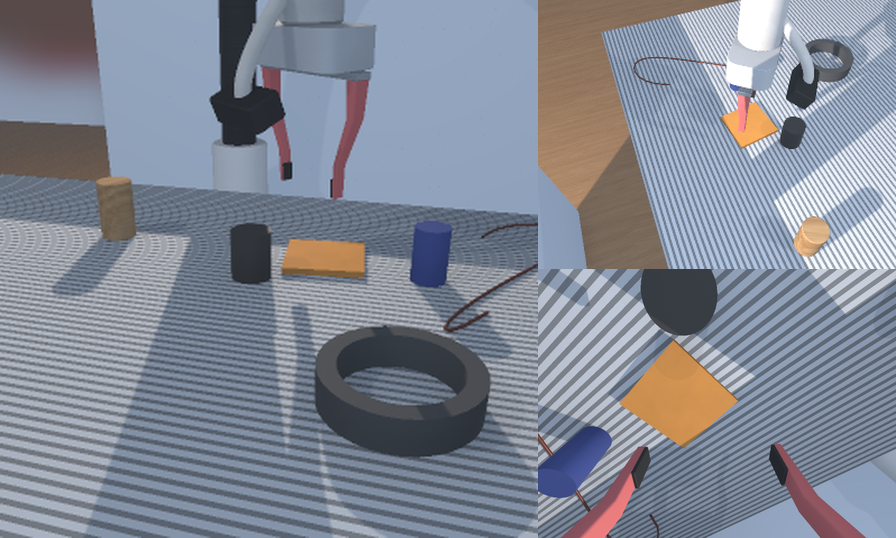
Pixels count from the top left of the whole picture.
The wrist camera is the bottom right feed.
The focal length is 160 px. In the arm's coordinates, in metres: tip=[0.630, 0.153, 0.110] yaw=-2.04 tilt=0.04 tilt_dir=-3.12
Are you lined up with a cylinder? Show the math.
Cylinder: at (679, 292)
Spot straight below the gripper: (708, 403)
Error right in the picture ≈ -0.013 m
Error up in the picture ≈ 0.079 m
Picture right, in the arm's axes = (cos(yaw), sin(yaw)) = (cos(-2.04), sin(-2.04)) = (-0.452, -0.892)
Picture up, in the arm's axes = (-sin(yaw), cos(yaw)) = (0.892, -0.452)
Move = error right × picture right + error up × picture up = -0.013 × (-0.452, -0.892) + 0.079 × (0.892, -0.452) = (0.076, -0.024) m
New position = tip + move = (0.630, 0.153) + (0.076, -0.024) = (0.706, 0.129) m
Length of the move = √(0.076² + (-0.024)²) = 0.080 m
Lined up (within 0.02 m)? 0.080 ≥ 0.02, so no
